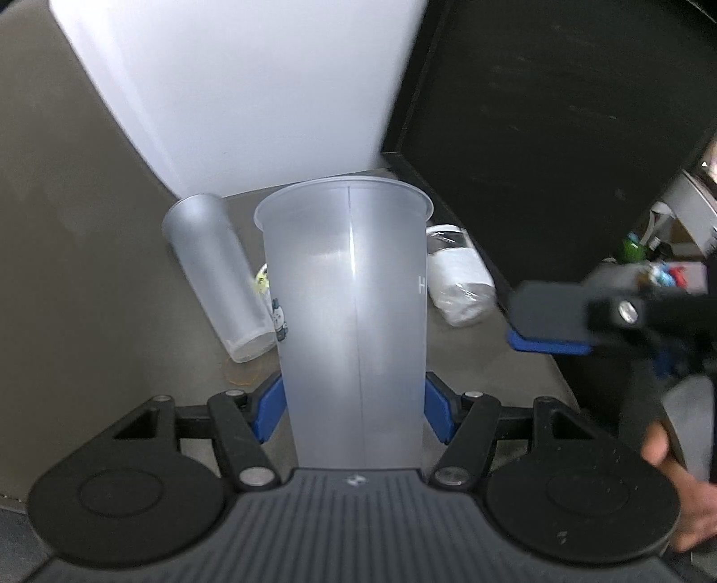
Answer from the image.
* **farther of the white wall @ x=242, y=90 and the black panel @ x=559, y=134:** The white wall
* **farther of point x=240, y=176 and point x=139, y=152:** Point x=240, y=176
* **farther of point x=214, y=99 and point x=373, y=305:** Point x=214, y=99
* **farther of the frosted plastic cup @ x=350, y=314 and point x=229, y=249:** Point x=229, y=249
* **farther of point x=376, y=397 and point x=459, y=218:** Point x=459, y=218
